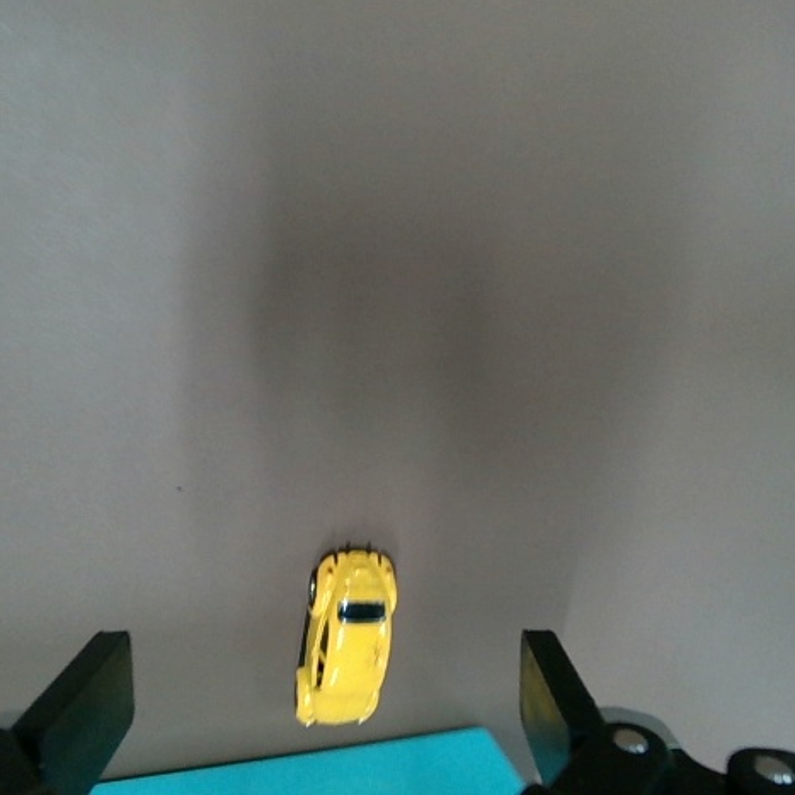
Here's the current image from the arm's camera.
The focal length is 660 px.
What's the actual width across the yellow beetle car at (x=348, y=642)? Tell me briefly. Best guess: 0.046 m.
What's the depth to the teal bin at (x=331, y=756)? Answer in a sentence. I'd say 0.391 m.
